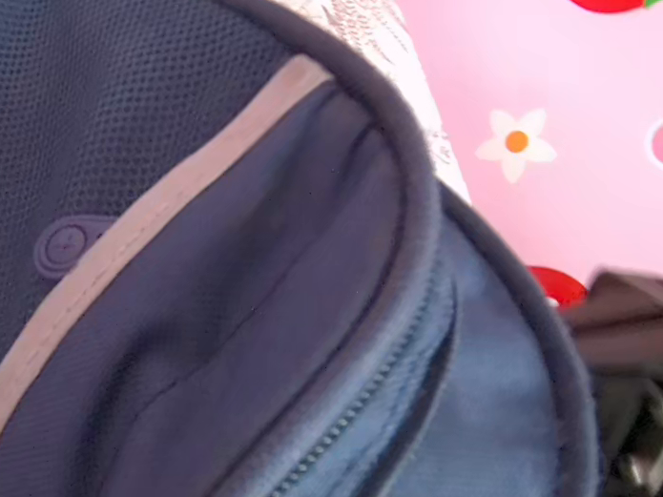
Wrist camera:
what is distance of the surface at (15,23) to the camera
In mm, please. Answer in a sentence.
From the viewpoint of this photo, the surface at (15,23) is 161 millimetres away.

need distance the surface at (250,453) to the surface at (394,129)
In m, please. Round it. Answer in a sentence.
The surface at (394,129) lies at a distance from the surface at (250,453) of about 0.05 metres.

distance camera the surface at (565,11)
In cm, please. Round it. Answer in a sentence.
Along the camera's viewing axis, the surface at (565,11) is 64 centimetres out.

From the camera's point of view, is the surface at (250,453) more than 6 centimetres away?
Yep.

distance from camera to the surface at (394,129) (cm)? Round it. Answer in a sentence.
The surface at (394,129) appears at a camera distance of 11 centimetres.

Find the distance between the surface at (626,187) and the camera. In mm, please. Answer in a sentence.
The camera is separated from the surface at (626,187) by 659 millimetres.

